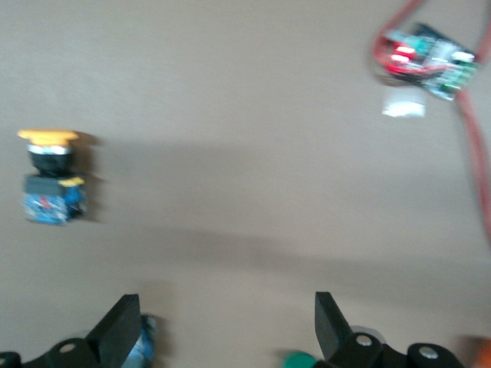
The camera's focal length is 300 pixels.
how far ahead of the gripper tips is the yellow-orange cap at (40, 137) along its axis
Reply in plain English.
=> Measured along the approach axis, the fingertips are short of the yellow-orange cap at (40, 137) by 8.2 centimeters.
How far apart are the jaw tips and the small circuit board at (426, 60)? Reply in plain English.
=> The gap from the gripper tips to the small circuit board at (426, 60) is around 21.2 centimeters.
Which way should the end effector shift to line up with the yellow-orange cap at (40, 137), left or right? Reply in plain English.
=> To center on the yellow-orange cap at (40, 137), the arm must translate left.
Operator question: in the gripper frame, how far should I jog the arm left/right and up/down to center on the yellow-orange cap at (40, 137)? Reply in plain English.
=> The alignment correction needed for the yellow-orange cap at (40, 137) in the gripper frame is 15.8 centimeters left and 9.6 centimeters up.
